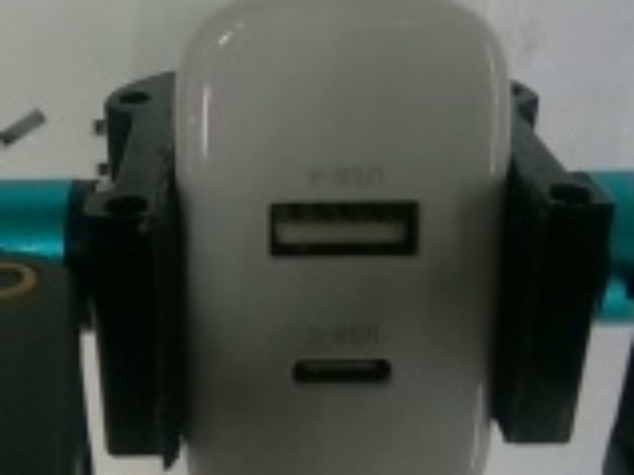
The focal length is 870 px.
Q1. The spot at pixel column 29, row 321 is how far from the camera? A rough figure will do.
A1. 7 cm

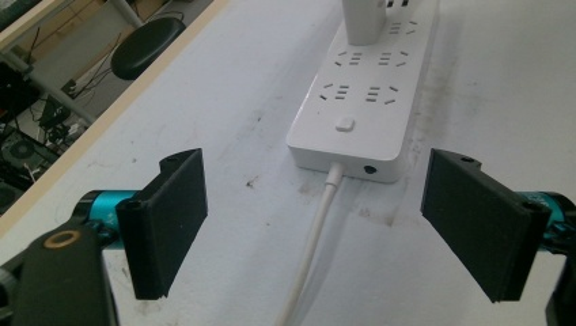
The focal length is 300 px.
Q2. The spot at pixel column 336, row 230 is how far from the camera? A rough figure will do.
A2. 21 cm

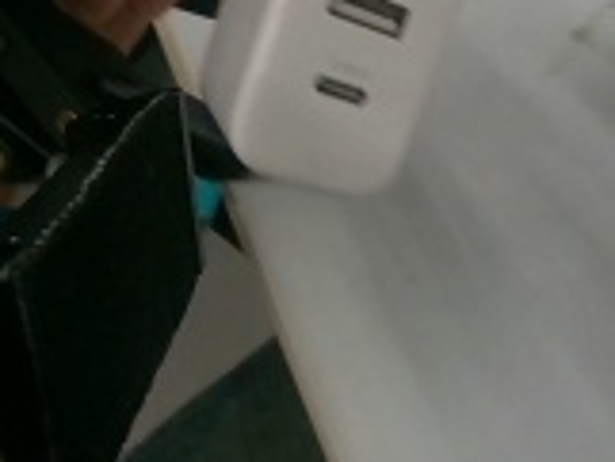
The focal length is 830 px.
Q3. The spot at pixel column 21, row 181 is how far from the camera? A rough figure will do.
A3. 18 cm

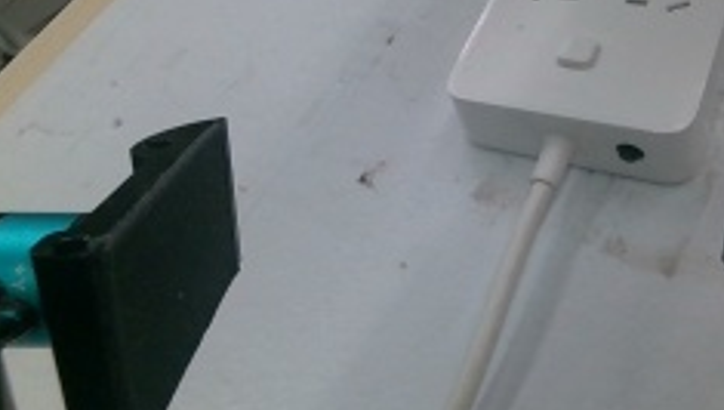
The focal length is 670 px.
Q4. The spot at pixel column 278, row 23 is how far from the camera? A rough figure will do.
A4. 35 cm

